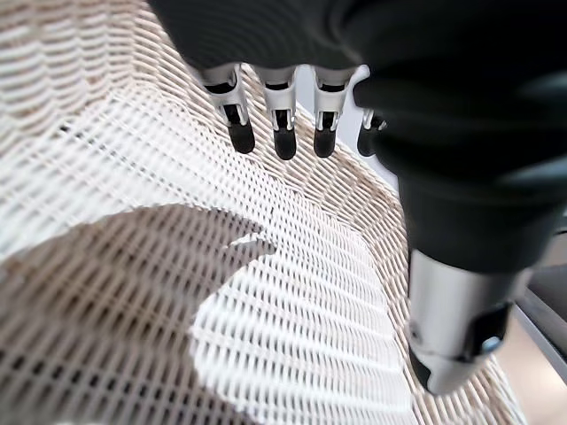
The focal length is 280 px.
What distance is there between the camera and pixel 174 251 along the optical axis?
14.9cm

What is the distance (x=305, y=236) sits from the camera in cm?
24.2

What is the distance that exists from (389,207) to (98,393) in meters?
0.272

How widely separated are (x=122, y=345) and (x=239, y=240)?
91 millimetres

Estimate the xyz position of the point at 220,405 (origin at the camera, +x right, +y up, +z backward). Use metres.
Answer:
(-0.030, -0.078, -0.122)

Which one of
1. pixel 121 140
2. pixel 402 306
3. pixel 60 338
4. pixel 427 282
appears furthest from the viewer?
pixel 402 306

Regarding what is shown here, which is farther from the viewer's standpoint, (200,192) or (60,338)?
(200,192)

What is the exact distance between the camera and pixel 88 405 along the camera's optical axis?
96 mm

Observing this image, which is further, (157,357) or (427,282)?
(157,357)

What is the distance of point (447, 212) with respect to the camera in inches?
2.10

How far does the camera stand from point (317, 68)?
0.361ft

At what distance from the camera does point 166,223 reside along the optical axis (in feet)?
0.517

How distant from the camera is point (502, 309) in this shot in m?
0.062

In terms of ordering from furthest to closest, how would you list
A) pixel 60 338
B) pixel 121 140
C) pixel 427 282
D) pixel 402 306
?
pixel 402 306 → pixel 121 140 → pixel 60 338 → pixel 427 282

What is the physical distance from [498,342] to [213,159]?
0.680ft

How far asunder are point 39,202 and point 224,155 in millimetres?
135

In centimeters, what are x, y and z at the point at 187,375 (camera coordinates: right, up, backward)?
(-4.4, -6.4, -12.0)

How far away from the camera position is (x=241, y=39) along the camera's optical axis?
0.221 feet

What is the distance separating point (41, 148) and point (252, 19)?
5.42 inches

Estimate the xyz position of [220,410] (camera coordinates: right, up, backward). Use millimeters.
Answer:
(-30, -79, -121)

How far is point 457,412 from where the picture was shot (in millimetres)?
189

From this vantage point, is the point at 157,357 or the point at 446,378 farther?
the point at 157,357

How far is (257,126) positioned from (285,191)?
2.50 inches
